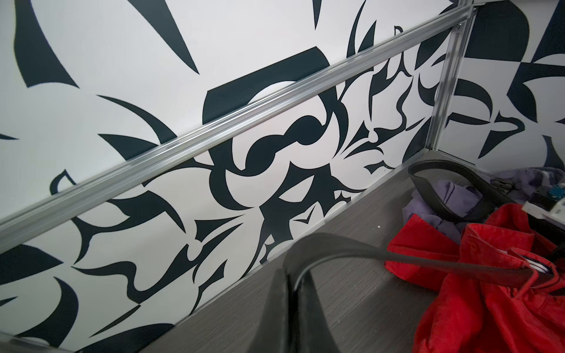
The z-distance from the camera to the spot at pixel (354, 18) is 411 millimeters.
From the look of it, the spot at pixel (177, 329) is 511 millimeters from the camera.
The distance between the lens and the spot at pixel (105, 313) is 418 millimeters.
The distance separating the spot at pixel (177, 329) and the spot at pixel (354, 18) is roughly 808 millimeters.
